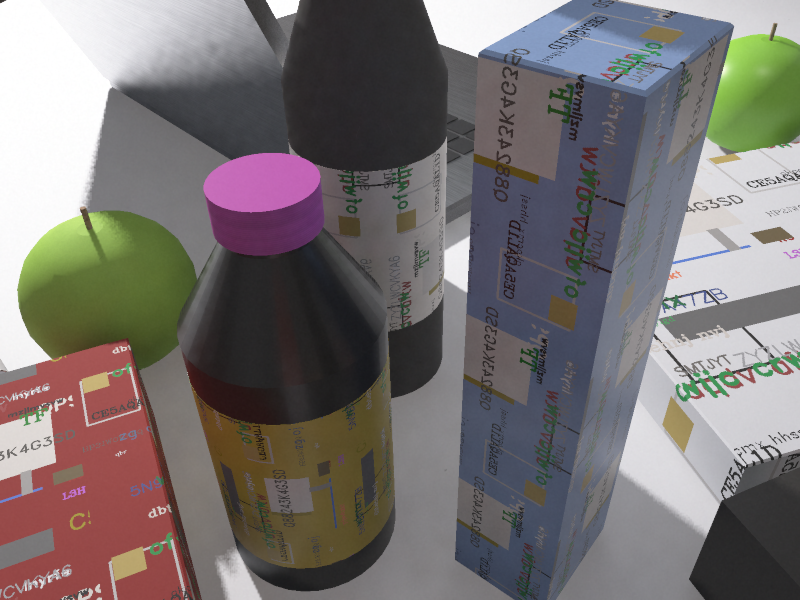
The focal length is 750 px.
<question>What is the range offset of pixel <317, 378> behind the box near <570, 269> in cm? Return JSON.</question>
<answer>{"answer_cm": 3.4}</answer>
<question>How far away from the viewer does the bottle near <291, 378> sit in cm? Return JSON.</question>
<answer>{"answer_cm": 19.8}</answer>
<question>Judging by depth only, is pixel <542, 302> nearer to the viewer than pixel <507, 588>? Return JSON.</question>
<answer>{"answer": true}</answer>
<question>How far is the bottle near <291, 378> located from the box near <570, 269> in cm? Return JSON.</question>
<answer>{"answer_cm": 7.9}</answer>
